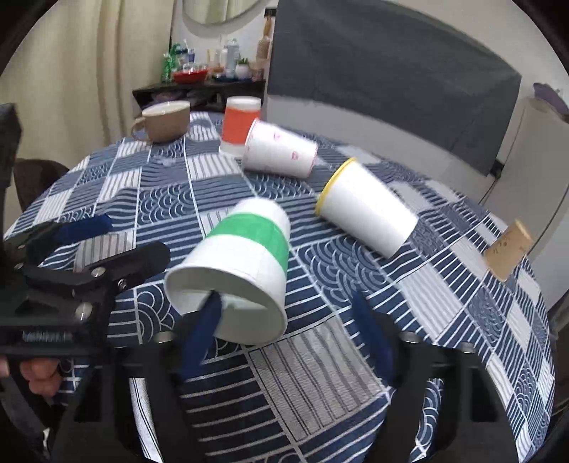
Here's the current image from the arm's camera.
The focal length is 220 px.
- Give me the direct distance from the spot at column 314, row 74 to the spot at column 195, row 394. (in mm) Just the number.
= 1066
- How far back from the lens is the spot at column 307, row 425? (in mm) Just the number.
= 100
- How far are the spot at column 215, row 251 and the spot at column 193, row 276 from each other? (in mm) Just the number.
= 18
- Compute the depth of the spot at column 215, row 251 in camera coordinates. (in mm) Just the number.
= 103
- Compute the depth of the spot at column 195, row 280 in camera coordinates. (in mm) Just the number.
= 106
